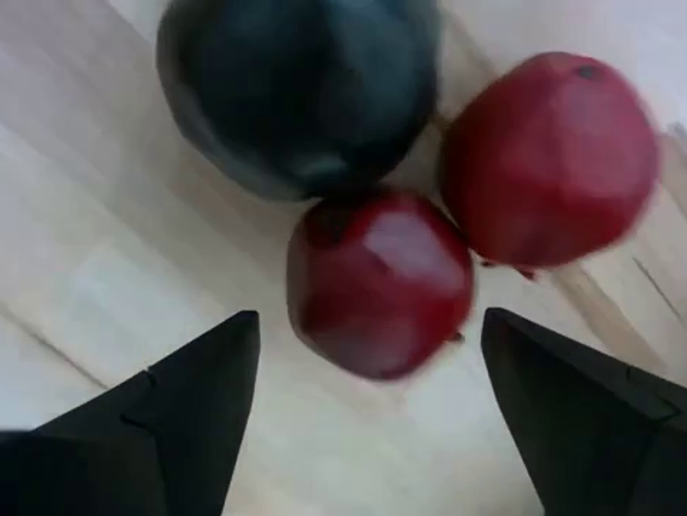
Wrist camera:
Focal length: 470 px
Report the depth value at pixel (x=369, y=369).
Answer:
10.6 cm
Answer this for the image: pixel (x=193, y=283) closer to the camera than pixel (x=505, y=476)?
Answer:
Yep
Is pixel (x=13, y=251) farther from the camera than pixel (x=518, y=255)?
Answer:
Yep
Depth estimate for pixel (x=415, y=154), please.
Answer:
12.6 cm
